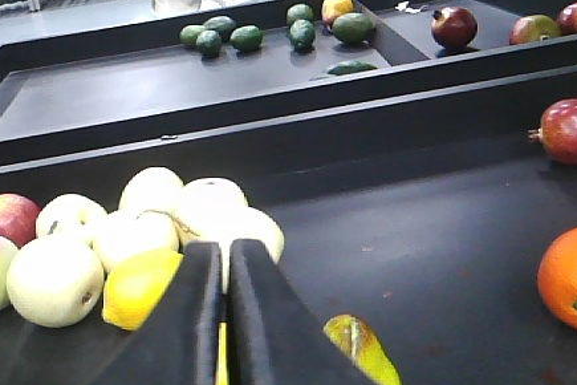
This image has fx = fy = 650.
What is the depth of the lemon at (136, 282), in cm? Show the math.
Real span ≈ 7.3 cm
Edges: (113, 324), (155, 250)
Span in the image = sqrt((155 - 113)^2 + (324 - 250)^2) = 85 px
Depth = focal length * real span / span in the image = 650 * 7.3 / 85 = 55.8 cm
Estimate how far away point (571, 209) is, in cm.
67.6
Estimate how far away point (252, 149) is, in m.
0.844
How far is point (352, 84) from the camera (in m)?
0.944
